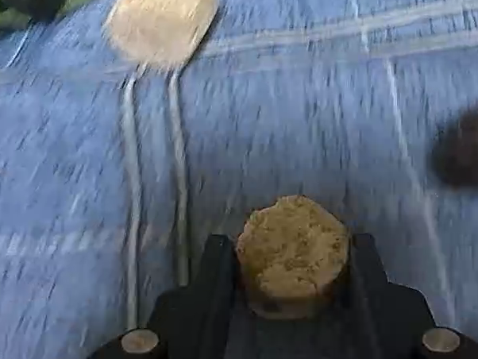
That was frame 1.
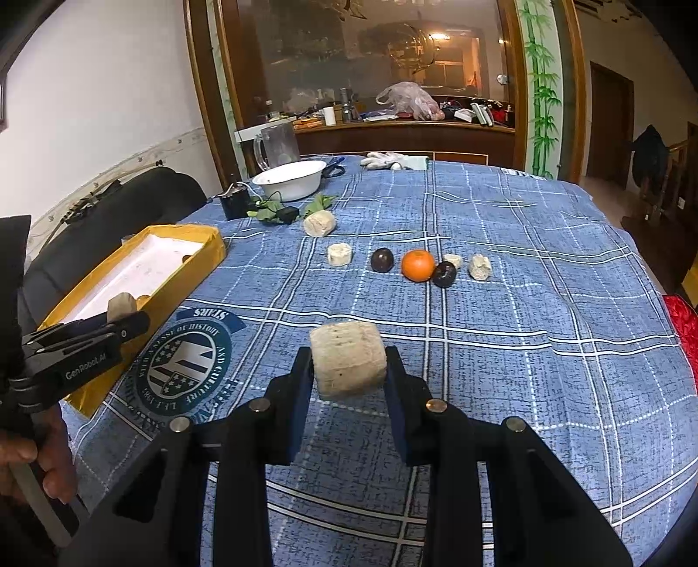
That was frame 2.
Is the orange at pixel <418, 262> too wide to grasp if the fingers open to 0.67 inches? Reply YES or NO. YES.
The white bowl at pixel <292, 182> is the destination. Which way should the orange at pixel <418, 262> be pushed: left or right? Left.
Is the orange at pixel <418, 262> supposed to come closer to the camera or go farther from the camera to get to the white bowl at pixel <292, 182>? Farther.
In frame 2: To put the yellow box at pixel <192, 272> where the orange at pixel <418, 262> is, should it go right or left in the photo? Right.
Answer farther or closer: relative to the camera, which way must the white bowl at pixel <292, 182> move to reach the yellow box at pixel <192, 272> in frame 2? Closer.
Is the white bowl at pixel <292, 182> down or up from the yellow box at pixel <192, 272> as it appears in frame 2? Up.
